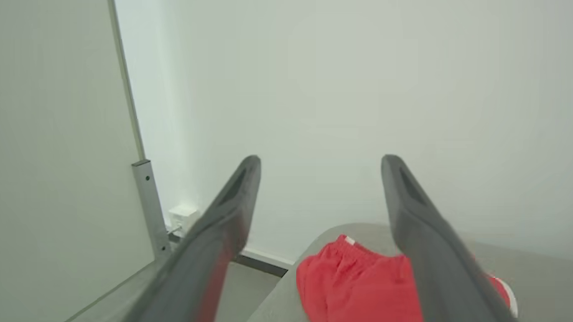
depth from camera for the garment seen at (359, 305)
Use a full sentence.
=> The camera is separated from the garment seen at (359, 305) by 0.307 m.
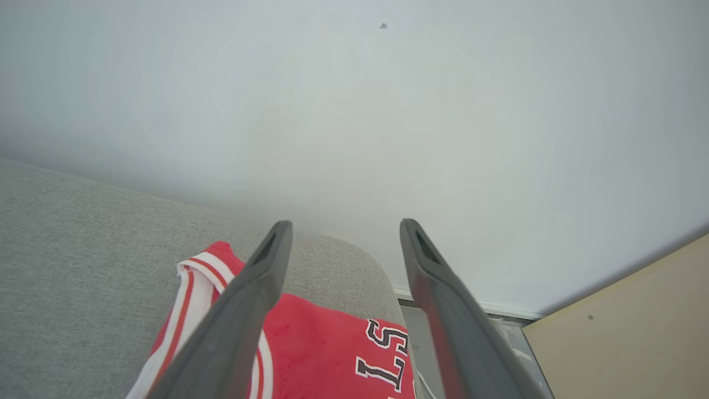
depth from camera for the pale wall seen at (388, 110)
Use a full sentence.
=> The camera is separated from the pale wall seen at (388, 110) by 0.337 m.
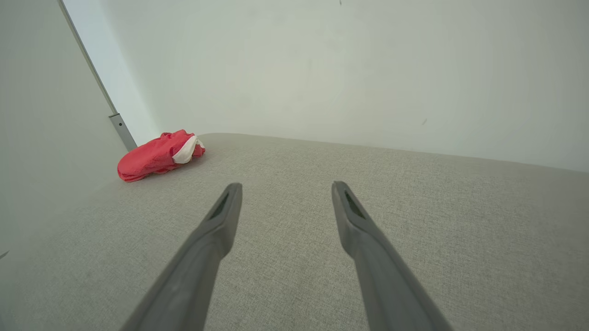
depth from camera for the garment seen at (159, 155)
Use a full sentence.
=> The camera is separated from the garment seen at (159, 155) by 0.386 m.
